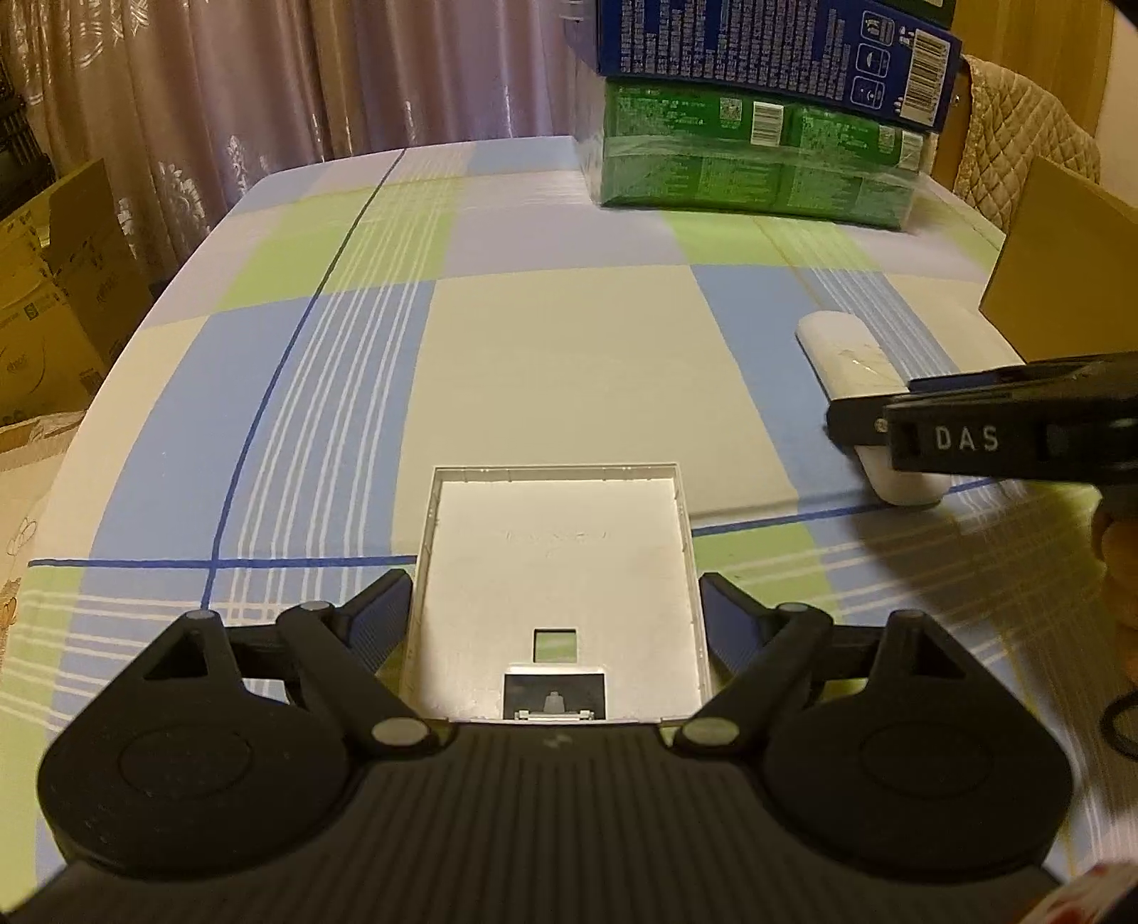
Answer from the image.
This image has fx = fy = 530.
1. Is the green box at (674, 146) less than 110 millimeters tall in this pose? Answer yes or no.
Yes.
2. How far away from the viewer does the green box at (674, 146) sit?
301 millimeters.
